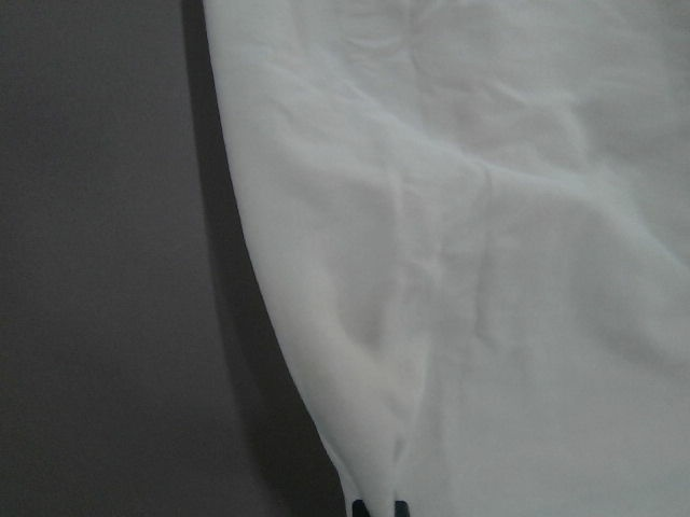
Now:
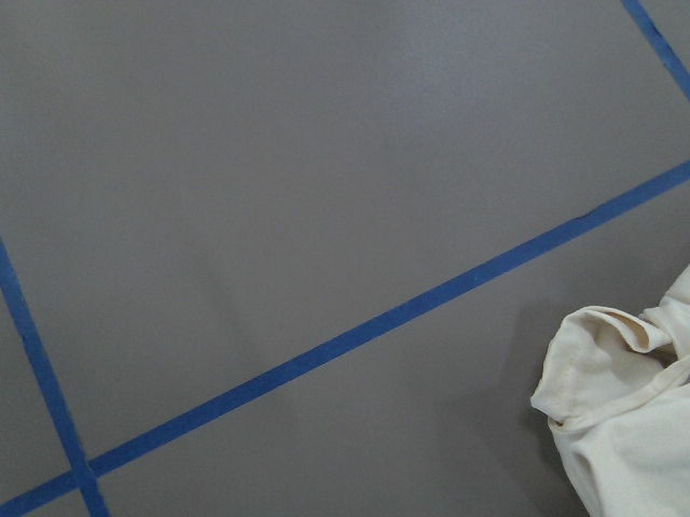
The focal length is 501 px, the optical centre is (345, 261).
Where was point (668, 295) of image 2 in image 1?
out of view
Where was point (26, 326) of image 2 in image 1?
out of view
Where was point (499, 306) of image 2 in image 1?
out of view
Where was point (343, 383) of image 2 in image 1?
out of view
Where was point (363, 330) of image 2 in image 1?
out of view
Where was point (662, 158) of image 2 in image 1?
out of view
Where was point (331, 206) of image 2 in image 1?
out of view
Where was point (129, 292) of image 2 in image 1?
out of view
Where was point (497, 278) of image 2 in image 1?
out of view
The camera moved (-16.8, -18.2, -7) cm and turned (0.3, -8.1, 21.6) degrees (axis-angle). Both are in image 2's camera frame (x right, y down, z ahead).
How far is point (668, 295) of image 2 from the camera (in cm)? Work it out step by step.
In image 1: out of view, so can't triangulate
Estimated depth ≈ 27.0 cm
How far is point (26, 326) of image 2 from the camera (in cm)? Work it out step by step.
In image 1: out of view, so can't triangulate
Estimated depth ≈ 27.4 cm
